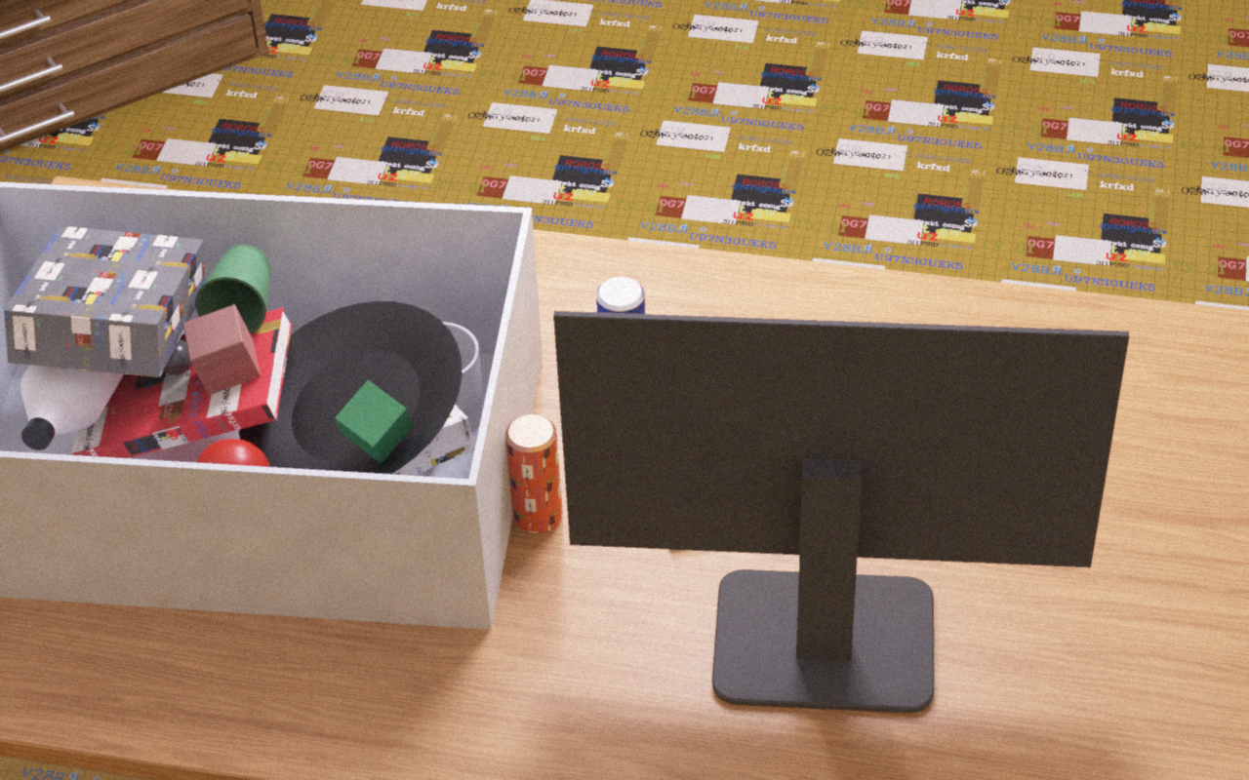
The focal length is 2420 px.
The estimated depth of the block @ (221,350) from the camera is 2.5 meters.
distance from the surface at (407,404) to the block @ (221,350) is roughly 0.2 meters
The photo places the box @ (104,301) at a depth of 2.5 meters.
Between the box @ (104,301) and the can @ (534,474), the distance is 0.5 meters.
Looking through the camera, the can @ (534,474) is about 2.5 meters away.
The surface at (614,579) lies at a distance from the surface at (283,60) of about 1.9 meters.
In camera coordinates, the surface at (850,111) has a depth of 4.0 meters.
